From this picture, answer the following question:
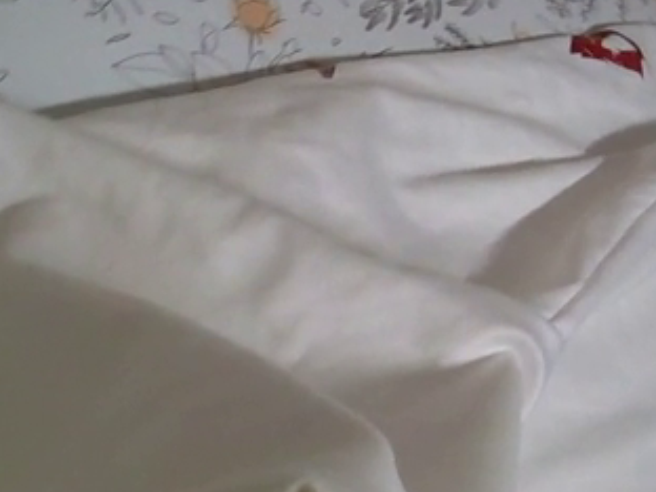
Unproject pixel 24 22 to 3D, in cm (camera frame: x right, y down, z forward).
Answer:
(-8.4, -6.2, 23.2)

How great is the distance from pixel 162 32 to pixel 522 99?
0.151 meters

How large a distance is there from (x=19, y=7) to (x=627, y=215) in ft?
0.731

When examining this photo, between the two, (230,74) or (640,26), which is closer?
(230,74)

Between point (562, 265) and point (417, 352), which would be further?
point (562, 265)

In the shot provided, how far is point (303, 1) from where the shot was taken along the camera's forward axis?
11.54 inches

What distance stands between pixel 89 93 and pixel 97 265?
0.063m

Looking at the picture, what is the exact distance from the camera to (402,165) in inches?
11.07

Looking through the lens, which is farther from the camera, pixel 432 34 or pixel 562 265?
pixel 432 34

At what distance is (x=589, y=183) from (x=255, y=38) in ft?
0.472

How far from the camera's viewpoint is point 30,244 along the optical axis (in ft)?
0.628

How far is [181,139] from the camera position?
9.08 inches

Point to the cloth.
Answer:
(83, 415)

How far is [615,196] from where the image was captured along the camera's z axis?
31.8 centimetres

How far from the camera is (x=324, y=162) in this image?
0.847 ft

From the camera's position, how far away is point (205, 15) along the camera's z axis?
0.878 feet

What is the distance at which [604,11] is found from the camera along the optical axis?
1.310 feet

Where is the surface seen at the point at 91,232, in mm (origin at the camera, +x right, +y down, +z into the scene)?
(-57, -3, 200)
